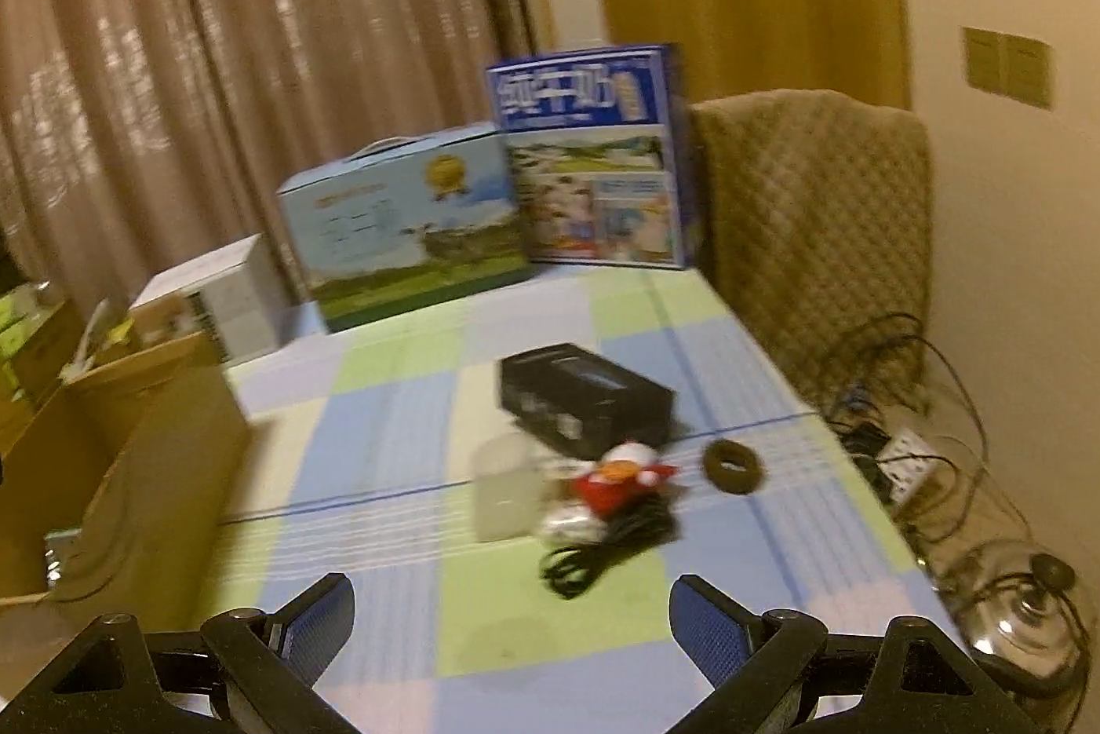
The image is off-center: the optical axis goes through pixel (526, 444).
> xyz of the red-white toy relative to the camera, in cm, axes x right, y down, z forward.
(7.3, 1.8, 36.6)
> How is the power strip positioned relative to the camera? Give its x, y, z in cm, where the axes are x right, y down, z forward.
(53.7, 4.4, 66.8)
